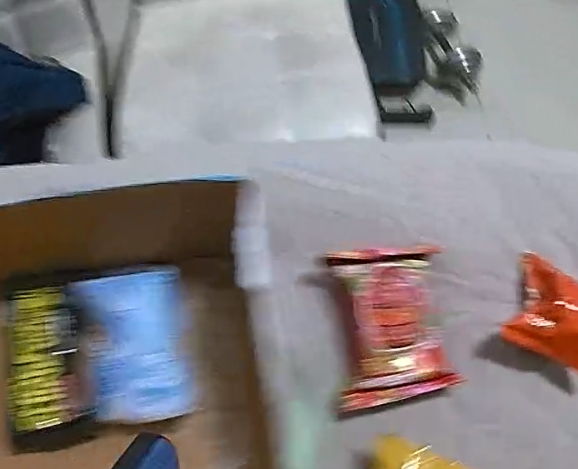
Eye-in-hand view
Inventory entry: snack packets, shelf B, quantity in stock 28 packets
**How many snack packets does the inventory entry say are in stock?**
The entry lists 28 packets in stock.

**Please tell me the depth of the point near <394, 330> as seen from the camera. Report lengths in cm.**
Approximately 33.2 cm

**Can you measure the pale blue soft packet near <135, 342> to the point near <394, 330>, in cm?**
Approximately 16.9 cm

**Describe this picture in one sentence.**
A cardboard box with a couple of packets inside sits on a pale cloth-covered surface, with more colourful packets lying beside it.

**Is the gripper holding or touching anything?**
The gripper doesn't appear to be holding anything, though only a dark tip at the bottom edge may be part of it.

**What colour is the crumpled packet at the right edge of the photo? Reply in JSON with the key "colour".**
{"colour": "orange"}

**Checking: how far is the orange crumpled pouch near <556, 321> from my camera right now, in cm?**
Approximately 32.1 cm

